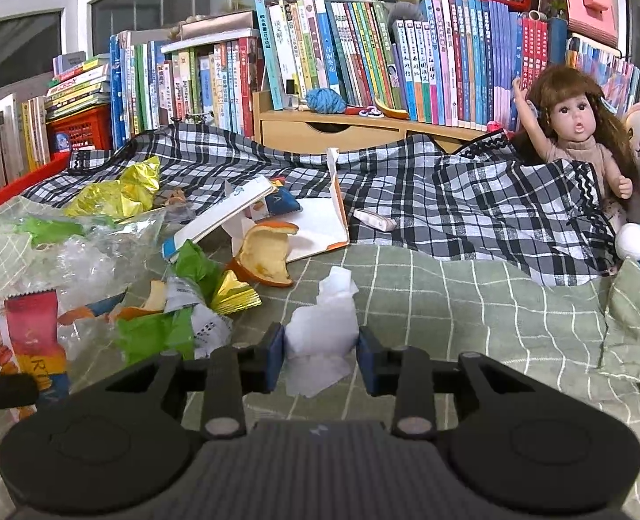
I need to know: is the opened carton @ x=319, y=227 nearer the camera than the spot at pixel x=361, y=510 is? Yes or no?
No.
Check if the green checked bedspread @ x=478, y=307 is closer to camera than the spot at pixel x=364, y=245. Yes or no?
Yes.
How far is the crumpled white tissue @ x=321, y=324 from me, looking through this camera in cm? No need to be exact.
13
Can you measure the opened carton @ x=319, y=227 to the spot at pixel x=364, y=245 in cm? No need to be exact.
5
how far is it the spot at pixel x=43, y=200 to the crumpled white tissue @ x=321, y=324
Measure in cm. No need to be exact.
60
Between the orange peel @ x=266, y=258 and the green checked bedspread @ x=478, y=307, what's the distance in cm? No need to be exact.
18
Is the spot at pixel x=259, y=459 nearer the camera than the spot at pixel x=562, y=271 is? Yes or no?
Yes.
